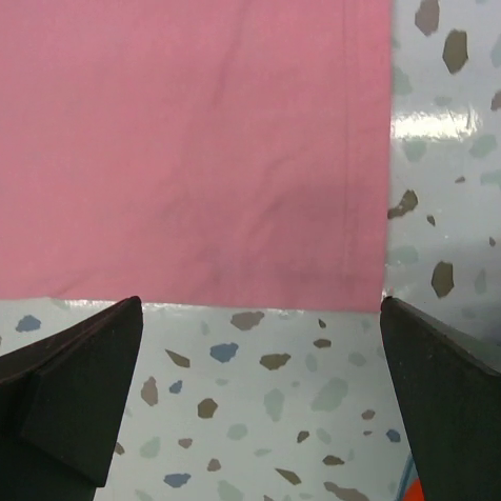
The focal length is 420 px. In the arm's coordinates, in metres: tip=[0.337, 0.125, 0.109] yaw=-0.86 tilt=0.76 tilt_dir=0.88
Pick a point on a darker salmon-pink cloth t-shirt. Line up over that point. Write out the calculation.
Darker salmon-pink cloth t-shirt: at (186, 152)
Going straight down, the gripper lands at: (288, 269)
Gap right in the image: about -0.058 m
Gap up in the image: about 0.067 m
Image right, in the arm's axes = (cos(yaw), sin(yaw)) = (cos(-0.86), sin(-0.86)) = (0.652, -0.758)
Image up, in the arm's axes = (-sin(yaw), cos(yaw)) = (0.758, 0.652)
Move = gap right * image right + gap up * image up = -0.058 * (0.652, -0.758) + 0.067 * (0.758, 0.652) = (0.013, 0.088) m
Target = tip + move = (0.337, 0.125) + (0.013, 0.088) = (0.350, 0.213) m
Distance to move = sqrt(0.013^2 + 0.088^2) = 0.089 m
Lined up to begin with (within 0.02 m)? 0.089 >= 0.02, so no
